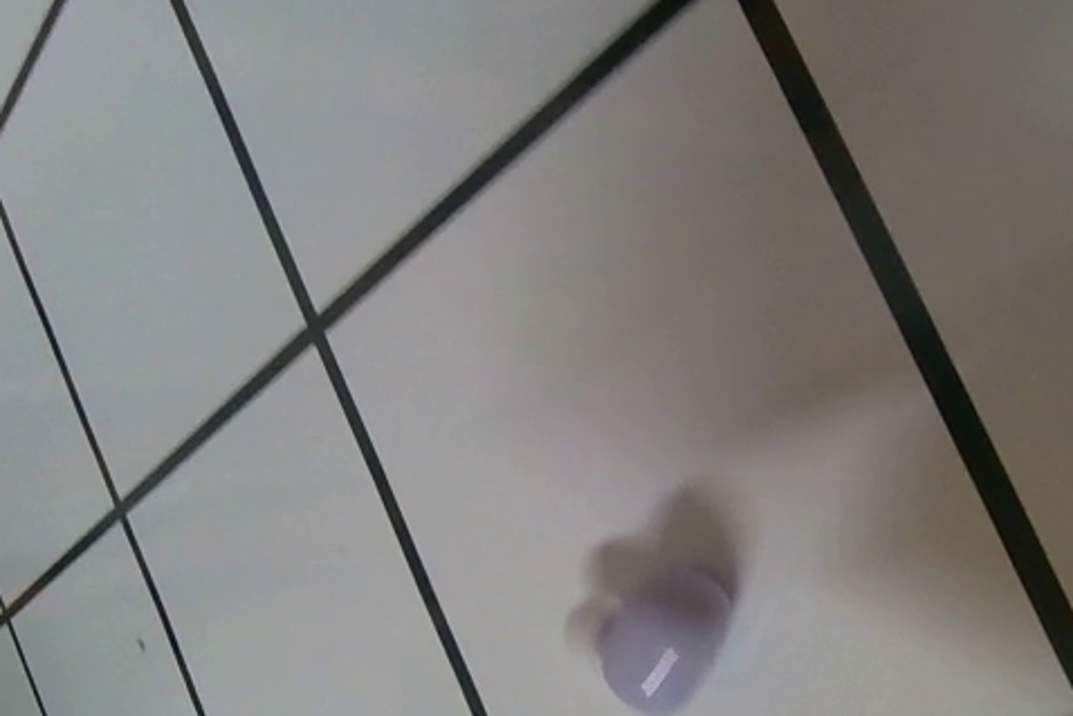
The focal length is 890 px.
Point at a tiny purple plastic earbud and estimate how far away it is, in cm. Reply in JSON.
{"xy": [661, 640], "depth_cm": 11.7}
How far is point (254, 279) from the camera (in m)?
0.172
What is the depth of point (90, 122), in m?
0.195
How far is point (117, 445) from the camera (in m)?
0.216
